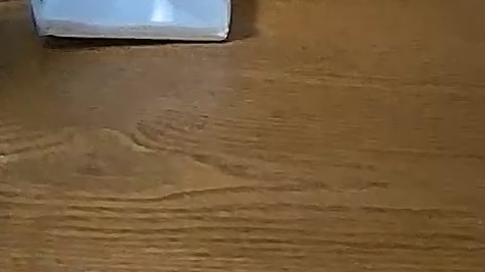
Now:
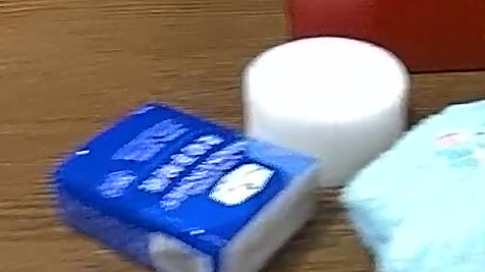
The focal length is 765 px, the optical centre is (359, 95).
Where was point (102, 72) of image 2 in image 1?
out of view
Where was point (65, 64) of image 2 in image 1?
[453, 44]
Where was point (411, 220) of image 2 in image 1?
out of view
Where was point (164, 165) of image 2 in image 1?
out of view
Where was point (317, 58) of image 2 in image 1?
out of view
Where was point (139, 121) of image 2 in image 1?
out of view
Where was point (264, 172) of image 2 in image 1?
out of view
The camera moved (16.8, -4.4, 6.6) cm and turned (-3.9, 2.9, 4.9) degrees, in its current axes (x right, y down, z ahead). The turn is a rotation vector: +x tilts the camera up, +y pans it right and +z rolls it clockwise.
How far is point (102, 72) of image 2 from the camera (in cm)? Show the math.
Match in image 1: out of view, so can't triangulate
Depth by eye ≈ 34.2 cm
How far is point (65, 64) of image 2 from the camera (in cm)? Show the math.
Match in image 1: (453, 44)
Lens distortion: too large to triangulate
Depth by eye ≈ 34.8 cm
